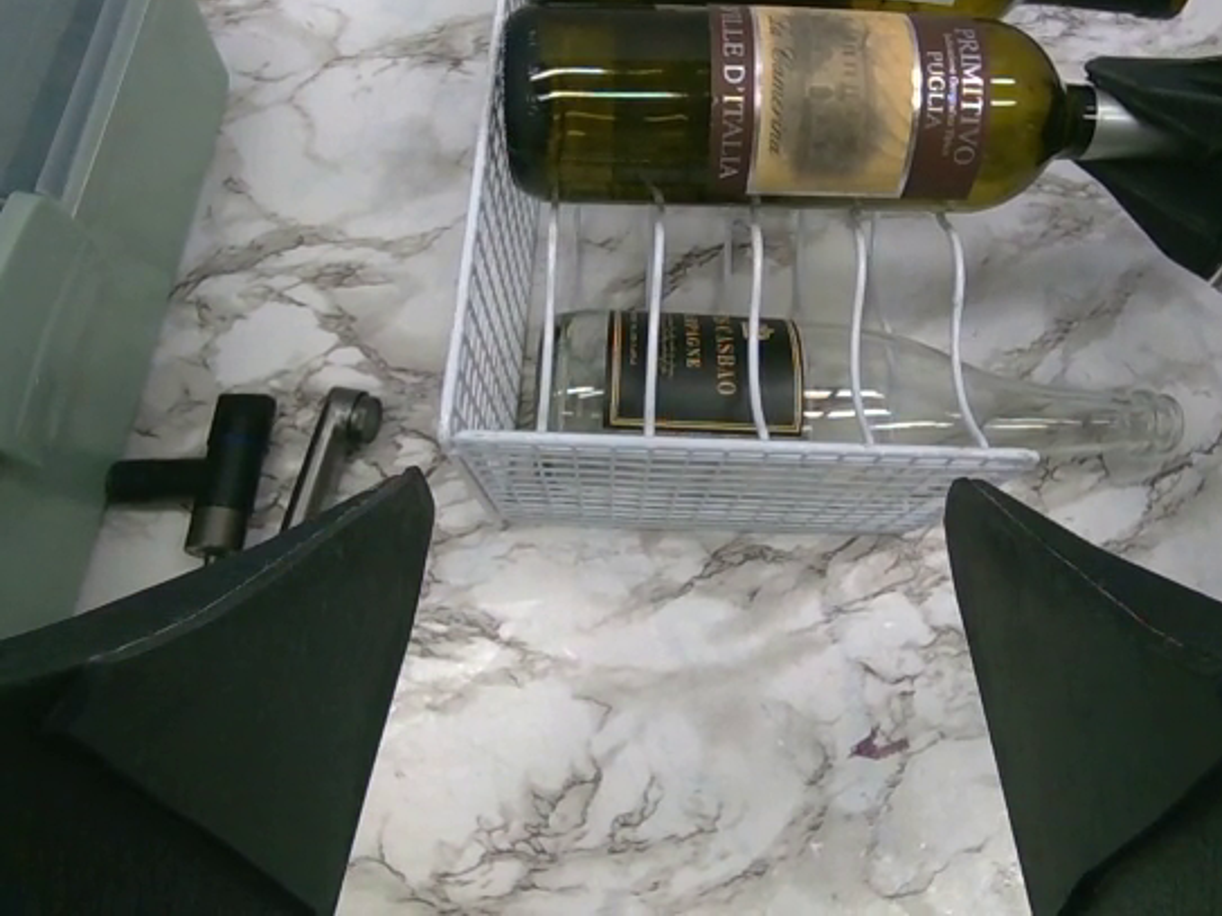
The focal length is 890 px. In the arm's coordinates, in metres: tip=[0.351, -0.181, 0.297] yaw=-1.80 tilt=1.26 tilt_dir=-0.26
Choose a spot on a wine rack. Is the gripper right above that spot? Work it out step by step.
Wine rack: pixel (536, 476)
Going straight down, the gripper lands at: (641, 654)
Offset right in the picture ≈ -0.043 m
Offset up in the picture ≈ 0.052 m
Picture right, in the arm's axes = (cos(yaw), sin(yaw)) = (cos(-1.80), sin(-1.80)) = (-0.227, -0.974)
Picture up, in the arm's axes = (-sin(yaw), cos(yaw)) = (0.974, -0.227)
Move = offset right * picture right + offset up * picture up = -0.043 * (-0.227, -0.974) + 0.052 * (0.974, -0.227) = (0.060, 0.030) m
Goal = tip + move = (0.351, -0.181) + (0.060, 0.030) = (0.411, -0.151) m
Length of the move = sqrt(0.060^2 + 0.030^2) = 0.067 m
Lined up (within 0.02 m)? 0.067 >= 0.02, so no
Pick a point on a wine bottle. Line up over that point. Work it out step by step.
Wine bottle: pixel (728, 104)
Going straight down, the gripper lands at: (641, 654)
Offset right in the picture ≈ 0.019 m
Offset up in the picture ≈ 0.167 m
Picture right, in the arm's axes = (cos(yaw), sin(yaw)) = (cos(-1.80), sin(-1.80)) = (-0.227, -0.974)
Picture up, in the arm's axes = (-sin(yaw), cos(yaw)) = (0.974, -0.227)
Move = offset right * picture right + offset up * picture up = 0.019 * (-0.227, -0.974) + 0.167 * (0.974, -0.227) = (0.158, -0.056) m
Goal = tip + move = (0.351, -0.181) + (0.158, -0.056) = (0.509, -0.237) m
Length of the move = sqrt(0.158^2 + (-0.056)^2) = 0.168 m
Lined up before the move (within 0.02 m)? 0.168 >= 0.02, so no
